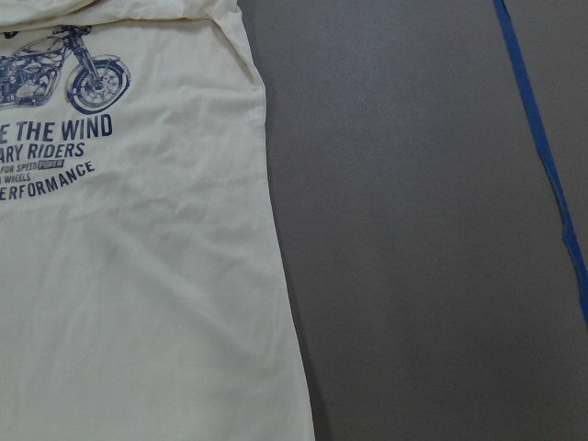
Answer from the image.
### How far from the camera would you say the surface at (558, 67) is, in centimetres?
32.4

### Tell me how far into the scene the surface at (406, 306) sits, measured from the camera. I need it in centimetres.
27.4

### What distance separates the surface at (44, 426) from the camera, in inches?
10.2

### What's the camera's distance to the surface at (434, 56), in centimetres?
33.2

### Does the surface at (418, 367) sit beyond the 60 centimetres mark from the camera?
No.

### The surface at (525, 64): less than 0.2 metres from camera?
No.

